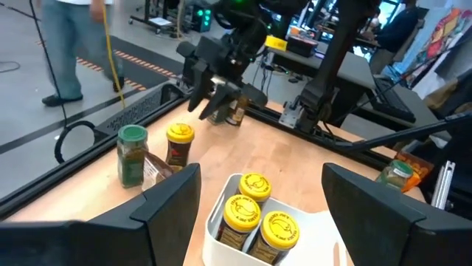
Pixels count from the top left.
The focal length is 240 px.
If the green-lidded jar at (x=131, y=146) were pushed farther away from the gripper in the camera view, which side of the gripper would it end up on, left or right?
Left.

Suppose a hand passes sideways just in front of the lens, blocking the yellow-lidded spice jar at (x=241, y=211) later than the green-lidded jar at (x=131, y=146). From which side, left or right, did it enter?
Left.

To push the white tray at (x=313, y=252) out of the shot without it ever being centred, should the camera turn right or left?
Left.

